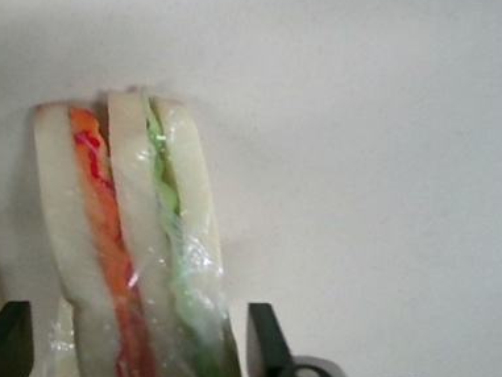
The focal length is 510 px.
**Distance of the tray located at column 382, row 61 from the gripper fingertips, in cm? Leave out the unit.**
12.7

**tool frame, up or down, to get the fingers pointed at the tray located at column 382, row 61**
up

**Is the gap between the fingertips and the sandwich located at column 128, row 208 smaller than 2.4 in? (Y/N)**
Y.

